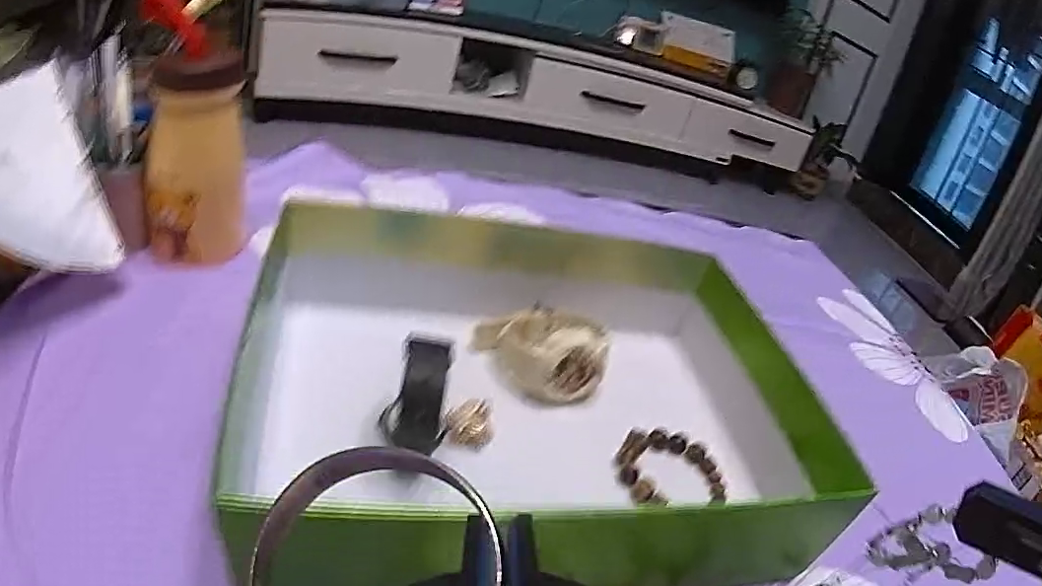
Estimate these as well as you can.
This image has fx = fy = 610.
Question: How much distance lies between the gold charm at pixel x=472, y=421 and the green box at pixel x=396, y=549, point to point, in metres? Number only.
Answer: 0.118

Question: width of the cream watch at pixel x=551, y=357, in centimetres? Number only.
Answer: 8.3

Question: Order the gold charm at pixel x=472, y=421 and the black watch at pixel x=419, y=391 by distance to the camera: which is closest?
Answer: black watch

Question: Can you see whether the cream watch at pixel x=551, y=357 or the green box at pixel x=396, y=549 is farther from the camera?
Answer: cream watch

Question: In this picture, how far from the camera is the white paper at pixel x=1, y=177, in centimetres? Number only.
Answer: 28.4

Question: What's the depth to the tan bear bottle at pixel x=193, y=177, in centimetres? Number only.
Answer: 33.5

